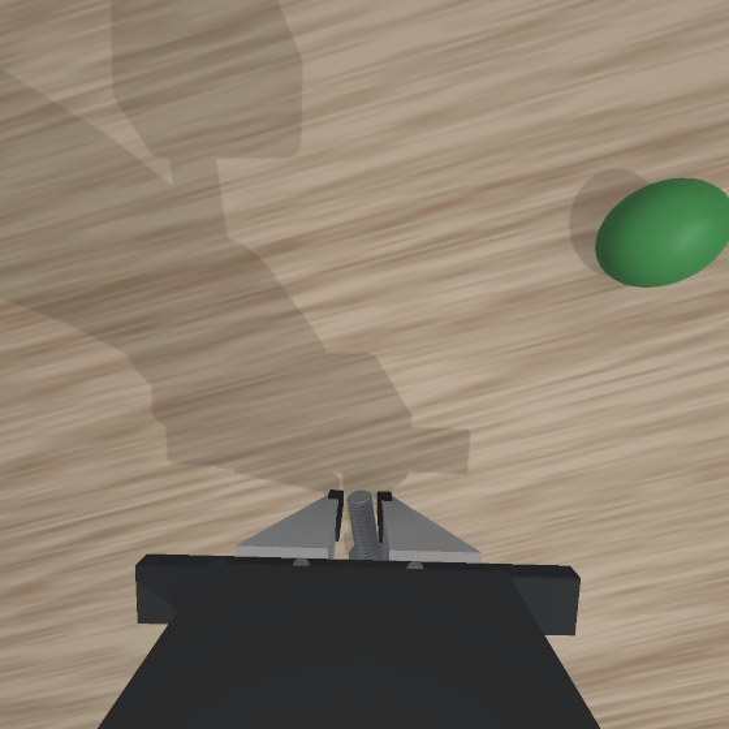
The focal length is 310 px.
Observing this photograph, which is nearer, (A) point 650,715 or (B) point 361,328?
(B) point 361,328

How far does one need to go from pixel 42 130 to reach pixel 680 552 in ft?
1.21

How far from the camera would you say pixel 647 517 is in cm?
15.9

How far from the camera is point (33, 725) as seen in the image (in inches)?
6.89

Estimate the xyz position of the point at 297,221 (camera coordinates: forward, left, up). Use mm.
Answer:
(144, 31, 66)

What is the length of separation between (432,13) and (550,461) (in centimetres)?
21.0

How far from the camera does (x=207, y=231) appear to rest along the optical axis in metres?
0.14

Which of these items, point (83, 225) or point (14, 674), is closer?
point (83, 225)

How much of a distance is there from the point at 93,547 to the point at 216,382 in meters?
0.11

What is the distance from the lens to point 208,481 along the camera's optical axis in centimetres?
15.8

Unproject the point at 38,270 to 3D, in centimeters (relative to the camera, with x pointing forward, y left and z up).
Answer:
(14.8, 15.4, 4.5)

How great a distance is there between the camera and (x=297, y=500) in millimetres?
159

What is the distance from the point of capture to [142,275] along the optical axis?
14.8 cm

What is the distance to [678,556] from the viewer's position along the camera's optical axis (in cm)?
16.1

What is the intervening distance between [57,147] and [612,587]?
344 millimetres

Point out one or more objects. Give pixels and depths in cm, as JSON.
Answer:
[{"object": "ball", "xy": [664, 232], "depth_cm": 10.9}, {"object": "bolt", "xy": [363, 527], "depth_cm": 14.6}]

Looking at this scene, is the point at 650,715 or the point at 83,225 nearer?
the point at 83,225

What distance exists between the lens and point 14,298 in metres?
0.15
